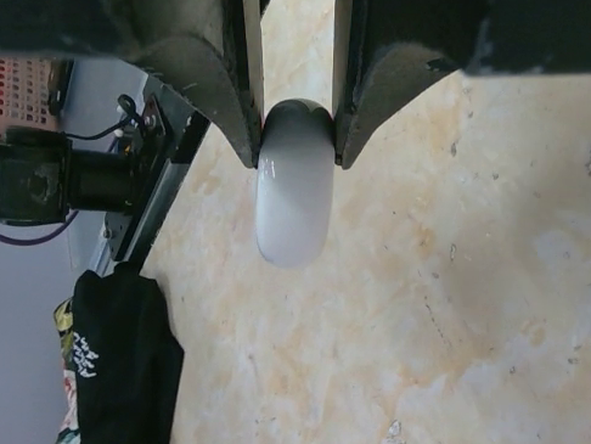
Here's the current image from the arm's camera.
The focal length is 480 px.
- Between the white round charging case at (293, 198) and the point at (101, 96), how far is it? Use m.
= 0.618
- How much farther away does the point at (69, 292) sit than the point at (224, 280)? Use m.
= 0.380
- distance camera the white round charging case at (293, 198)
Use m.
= 0.119
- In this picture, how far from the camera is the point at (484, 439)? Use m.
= 0.179
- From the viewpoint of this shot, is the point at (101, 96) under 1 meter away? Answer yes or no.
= Yes
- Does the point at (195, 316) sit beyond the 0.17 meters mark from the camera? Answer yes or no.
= Yes
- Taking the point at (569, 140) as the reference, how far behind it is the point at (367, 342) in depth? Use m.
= 0.073
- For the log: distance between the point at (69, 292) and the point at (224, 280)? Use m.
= 0.486
